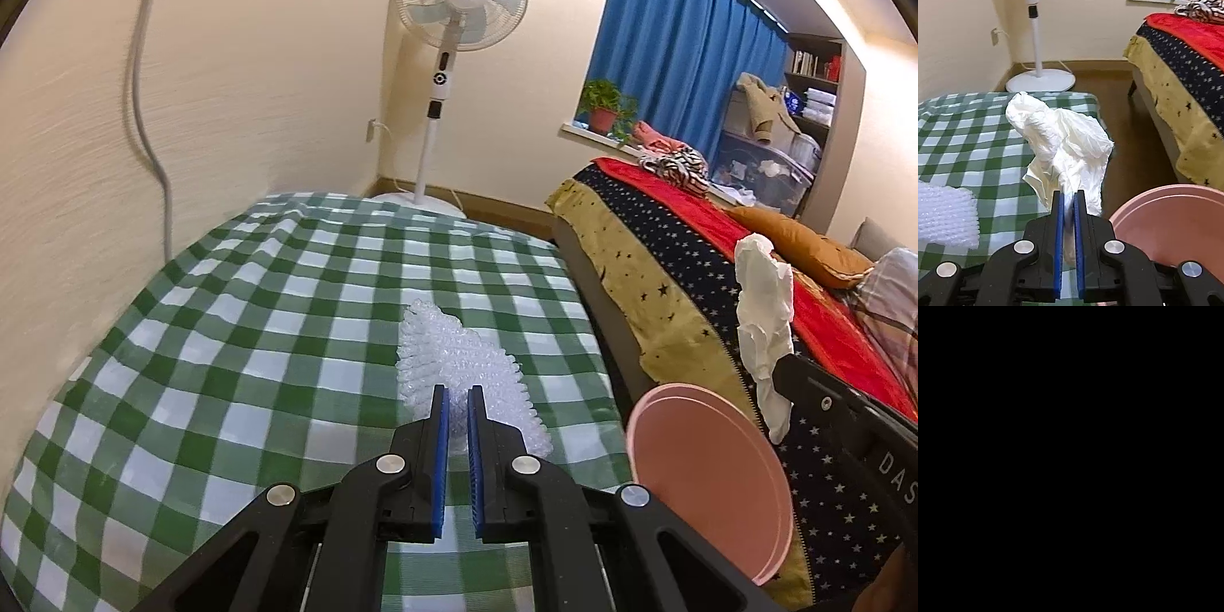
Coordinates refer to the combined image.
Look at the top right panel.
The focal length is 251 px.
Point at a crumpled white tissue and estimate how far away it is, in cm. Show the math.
Location: (1063, 136)
Endpoints: (1030, 163), (1111, 141)
Apparent span = √((1111 − 1030)² + (163 − 141)²) = 84 px
Physical span ≈ 4.6 cm
Distance = focal length × physical span / apparent span = 251 × 4.6 / 84 = 13.7 cm
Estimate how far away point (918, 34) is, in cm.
58.5
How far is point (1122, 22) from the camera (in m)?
1.397
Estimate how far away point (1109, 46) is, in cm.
149.2
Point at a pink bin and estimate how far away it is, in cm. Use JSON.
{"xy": [1202, 237], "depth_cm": 33.5}
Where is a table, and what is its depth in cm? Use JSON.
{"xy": [945, 148], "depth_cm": 42.7}
